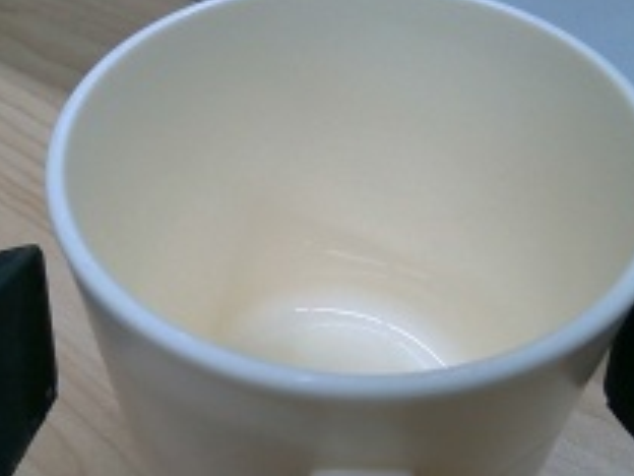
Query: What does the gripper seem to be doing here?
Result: Reaching for or picking up a mug
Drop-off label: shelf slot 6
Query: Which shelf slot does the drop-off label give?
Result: Slot 6
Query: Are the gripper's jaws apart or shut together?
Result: Open, with the jaws apart
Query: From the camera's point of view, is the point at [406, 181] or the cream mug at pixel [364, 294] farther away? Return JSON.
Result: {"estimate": "cream mug at pixel [364, 294]"}
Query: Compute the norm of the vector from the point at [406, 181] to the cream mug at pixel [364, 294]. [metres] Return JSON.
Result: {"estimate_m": 0.035}
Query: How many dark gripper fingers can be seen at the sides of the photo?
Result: There are two dark gripper fingers.
